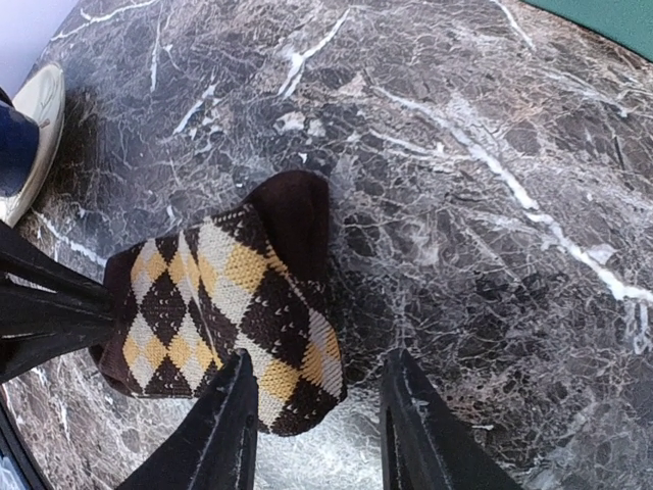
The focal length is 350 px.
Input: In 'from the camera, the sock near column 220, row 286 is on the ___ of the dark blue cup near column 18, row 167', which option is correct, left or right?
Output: Right
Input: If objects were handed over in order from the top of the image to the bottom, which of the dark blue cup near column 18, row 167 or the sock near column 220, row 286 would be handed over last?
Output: The sock
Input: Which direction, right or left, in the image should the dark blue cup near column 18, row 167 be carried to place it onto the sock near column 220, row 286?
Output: Right
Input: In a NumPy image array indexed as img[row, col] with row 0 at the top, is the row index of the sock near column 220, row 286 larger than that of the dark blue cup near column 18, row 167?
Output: Yes
